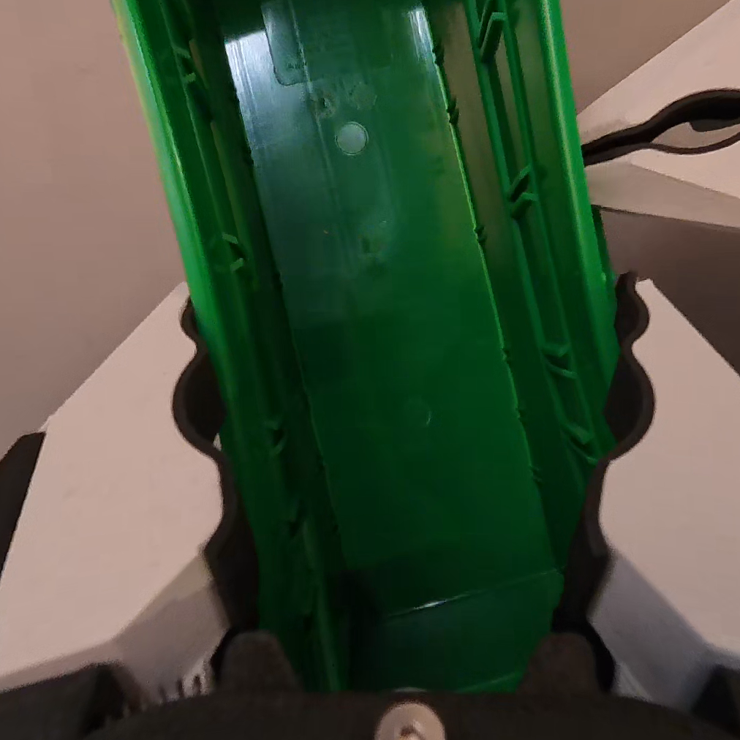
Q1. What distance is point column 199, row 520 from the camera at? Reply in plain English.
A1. Point column 199, row 520 appears at a camera distance of 7.6 cm.

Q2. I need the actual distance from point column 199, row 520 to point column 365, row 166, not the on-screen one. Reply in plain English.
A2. Point column 199, row 520 and point column 365, row 166 are 15.3 cm apart.

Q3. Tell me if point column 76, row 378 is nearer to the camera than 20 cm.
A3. No

